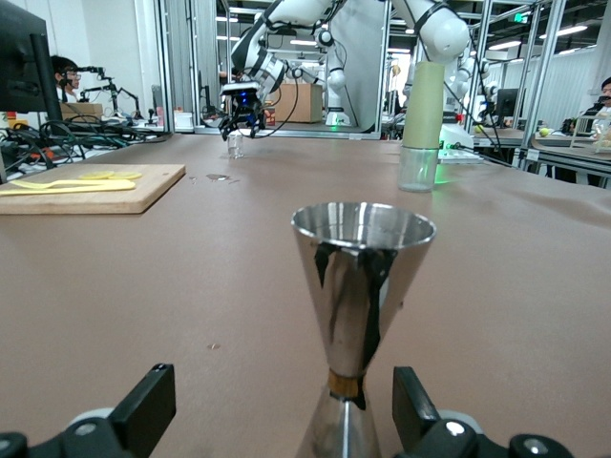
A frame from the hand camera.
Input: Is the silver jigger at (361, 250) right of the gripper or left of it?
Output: right
